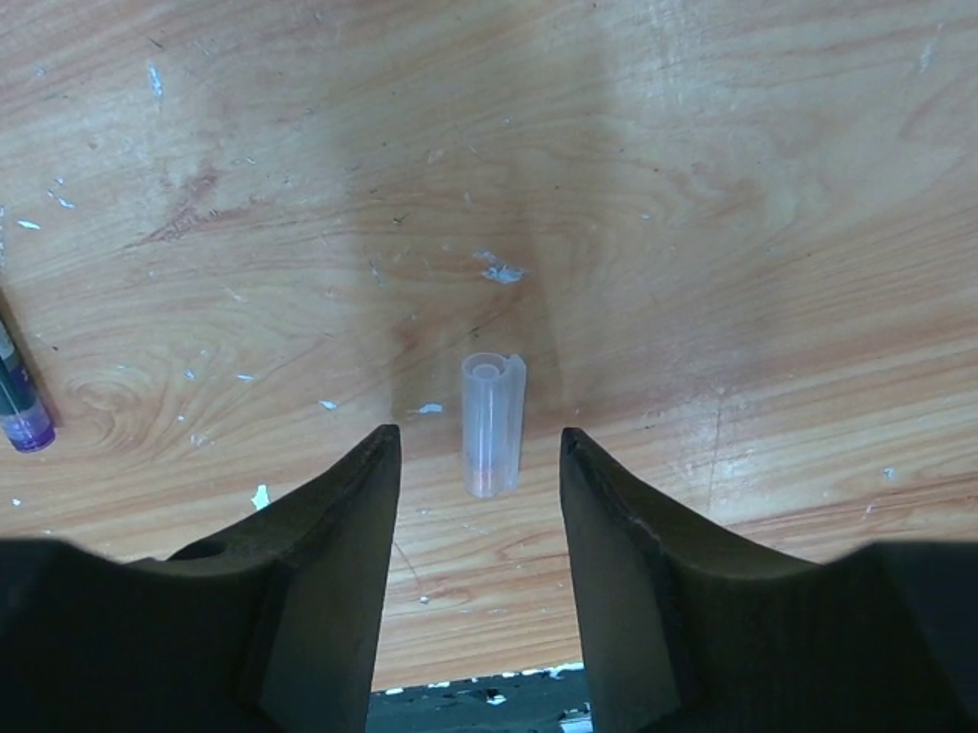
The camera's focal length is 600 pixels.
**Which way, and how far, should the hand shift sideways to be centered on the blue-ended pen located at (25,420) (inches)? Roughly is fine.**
4 in left

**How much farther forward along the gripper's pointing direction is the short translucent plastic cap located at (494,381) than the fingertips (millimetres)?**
6 mm

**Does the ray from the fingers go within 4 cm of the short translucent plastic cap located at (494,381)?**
yes

